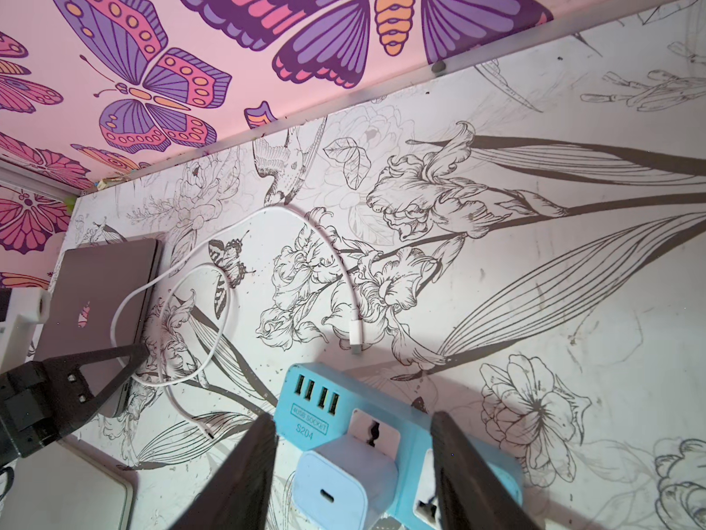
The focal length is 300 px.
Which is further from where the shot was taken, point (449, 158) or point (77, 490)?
point (77, 490)

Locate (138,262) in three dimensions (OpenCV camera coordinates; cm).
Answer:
(-29.8, -0.4, 41.3)

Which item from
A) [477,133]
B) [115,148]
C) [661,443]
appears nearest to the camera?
[661,443]

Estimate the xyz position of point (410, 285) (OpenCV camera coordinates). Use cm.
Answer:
(4.4, 1.5, 22.9)

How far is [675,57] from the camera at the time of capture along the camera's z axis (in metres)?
0.181

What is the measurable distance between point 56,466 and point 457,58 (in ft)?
2.134

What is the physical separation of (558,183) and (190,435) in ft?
1.256

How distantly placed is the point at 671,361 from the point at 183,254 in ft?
1.475

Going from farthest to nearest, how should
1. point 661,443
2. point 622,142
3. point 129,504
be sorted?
point 129,504
point 622,142
point 661,443

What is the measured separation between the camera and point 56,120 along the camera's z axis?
44.5 centimetres

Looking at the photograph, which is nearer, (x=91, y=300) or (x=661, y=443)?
(x=661, y=443)

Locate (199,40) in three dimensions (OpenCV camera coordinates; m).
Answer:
(-0.154, -0.210, 0.296)

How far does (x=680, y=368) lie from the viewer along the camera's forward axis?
0.497 ft

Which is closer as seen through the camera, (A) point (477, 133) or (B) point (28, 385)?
(A) point (477, 133)

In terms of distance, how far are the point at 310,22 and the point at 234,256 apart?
0.227 metres

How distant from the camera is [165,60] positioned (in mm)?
324

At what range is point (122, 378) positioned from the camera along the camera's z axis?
1.010 feet

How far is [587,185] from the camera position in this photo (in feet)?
0.618

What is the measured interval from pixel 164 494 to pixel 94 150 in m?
0.523

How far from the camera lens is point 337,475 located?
149 mm

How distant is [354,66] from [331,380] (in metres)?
0.281

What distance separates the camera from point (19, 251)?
618 millimetres

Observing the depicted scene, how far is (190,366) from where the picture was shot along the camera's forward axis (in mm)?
328
